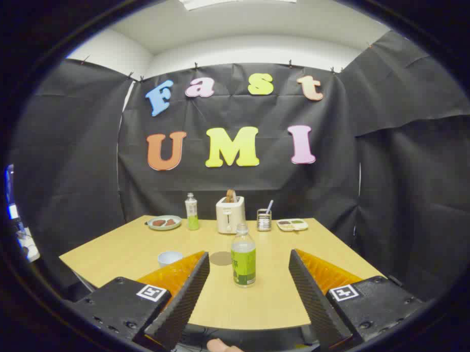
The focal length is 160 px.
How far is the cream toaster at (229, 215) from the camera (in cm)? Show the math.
True span ≈ 13.2 cm
Opposite edges: (216, 216), (244, 214)
Apparent span = √((244 - 216)² + (216 - 214)²) = 28 px
Depth = focal length · true span / apparent span = 160 · 13.2 / 28 = 75.4 cm
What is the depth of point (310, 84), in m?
0.980
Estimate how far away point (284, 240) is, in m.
0.660
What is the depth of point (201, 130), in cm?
104.4
